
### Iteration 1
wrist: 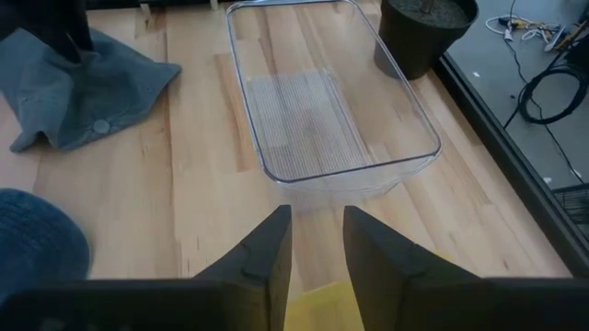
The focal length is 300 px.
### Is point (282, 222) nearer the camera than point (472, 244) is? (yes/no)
Yes.

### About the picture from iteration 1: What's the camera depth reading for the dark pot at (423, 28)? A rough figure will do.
354 millimetres.


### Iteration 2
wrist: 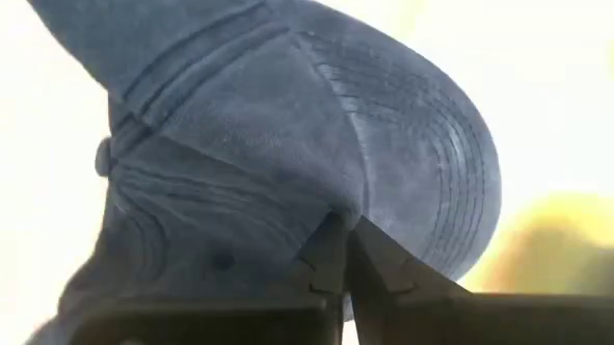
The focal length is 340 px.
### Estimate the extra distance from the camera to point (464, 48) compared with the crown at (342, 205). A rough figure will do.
138 millimetres.

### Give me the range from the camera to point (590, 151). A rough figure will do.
292 millimetres.

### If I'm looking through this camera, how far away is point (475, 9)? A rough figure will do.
238 millimetres.

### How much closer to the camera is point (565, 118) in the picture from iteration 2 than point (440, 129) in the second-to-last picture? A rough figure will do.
121 millimetres.

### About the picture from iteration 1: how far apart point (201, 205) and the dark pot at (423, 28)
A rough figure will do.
328 millimetres.

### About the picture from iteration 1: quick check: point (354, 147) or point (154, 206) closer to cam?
Point (154, 206).

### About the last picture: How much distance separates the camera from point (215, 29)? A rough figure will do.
101 millimetres.

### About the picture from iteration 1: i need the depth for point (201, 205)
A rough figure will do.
316 millimetres.

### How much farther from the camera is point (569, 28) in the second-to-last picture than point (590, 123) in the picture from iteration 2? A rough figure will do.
1775 millimetres.

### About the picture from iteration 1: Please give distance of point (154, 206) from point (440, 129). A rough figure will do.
365 millimetres.

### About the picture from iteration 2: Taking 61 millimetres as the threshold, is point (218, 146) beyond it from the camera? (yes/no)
Yes.

